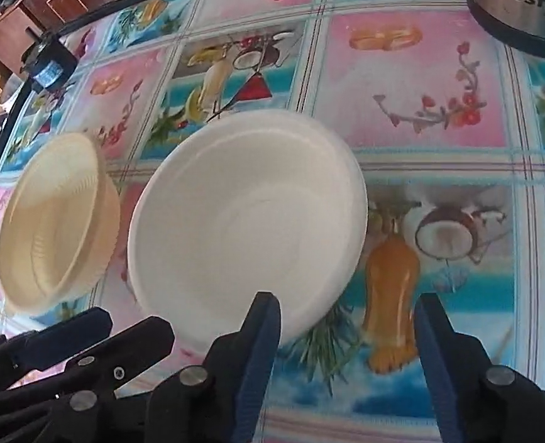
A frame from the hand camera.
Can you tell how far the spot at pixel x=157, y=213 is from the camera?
Roughly 8.5 inches

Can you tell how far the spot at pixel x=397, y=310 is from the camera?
Roughly 7.3 inches

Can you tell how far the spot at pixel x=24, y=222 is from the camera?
Roughly 11.5 inches

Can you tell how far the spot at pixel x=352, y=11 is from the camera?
Roughly 10.6 inches

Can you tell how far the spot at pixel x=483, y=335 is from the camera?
Roughly 6.4 inches

